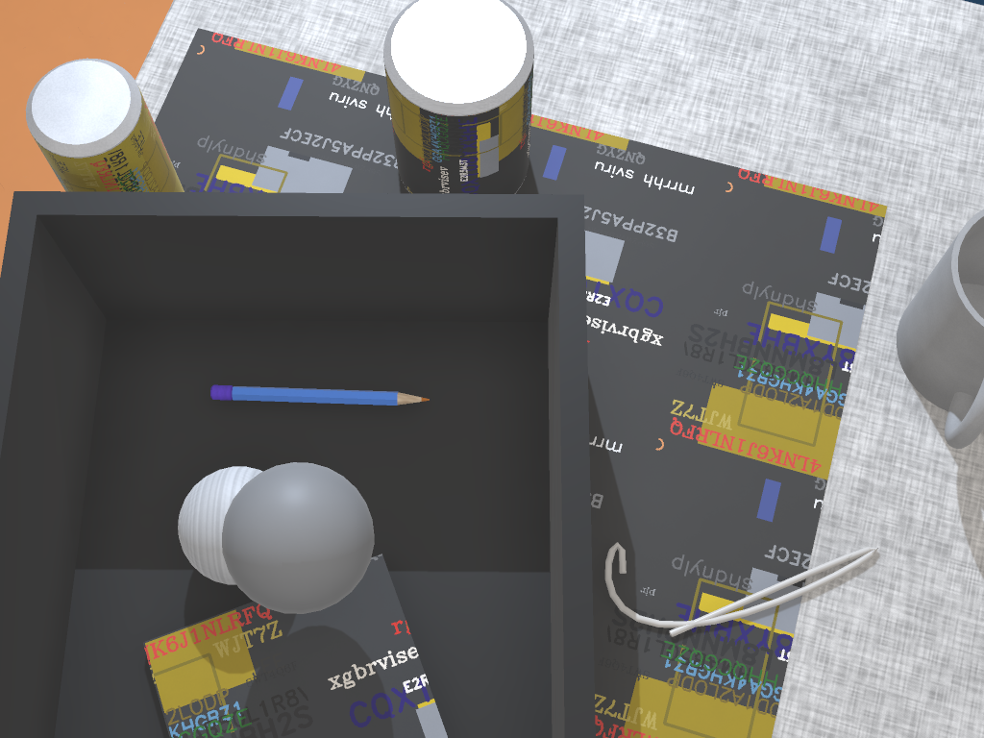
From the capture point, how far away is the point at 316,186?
745 millimetres

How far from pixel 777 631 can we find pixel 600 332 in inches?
7.06

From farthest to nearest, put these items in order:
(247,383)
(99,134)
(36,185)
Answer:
(36,185), (247,383), (99,134)

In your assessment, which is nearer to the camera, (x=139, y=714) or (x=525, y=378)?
(x=139, y=714)

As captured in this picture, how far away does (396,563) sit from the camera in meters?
0.663

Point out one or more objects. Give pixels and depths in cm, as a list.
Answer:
- ball [298,538]: 55.8 cm

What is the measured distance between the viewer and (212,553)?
61.5 cm

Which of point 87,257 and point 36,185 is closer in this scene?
point 87,257

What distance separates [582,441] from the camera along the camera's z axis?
1.847 feet

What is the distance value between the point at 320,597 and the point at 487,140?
0.243 m

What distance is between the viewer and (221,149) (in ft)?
2.474

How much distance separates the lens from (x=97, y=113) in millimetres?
606

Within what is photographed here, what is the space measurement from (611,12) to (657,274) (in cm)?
17.3

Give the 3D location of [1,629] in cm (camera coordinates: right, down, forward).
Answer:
(-20.7, 11.0, 56.3)

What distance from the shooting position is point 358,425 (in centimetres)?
69.0

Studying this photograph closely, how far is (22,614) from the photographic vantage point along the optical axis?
1.930 ft

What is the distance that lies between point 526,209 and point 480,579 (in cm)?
18.7

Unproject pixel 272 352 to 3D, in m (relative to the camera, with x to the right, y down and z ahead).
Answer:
(-0.116, -0.009, 0.705)
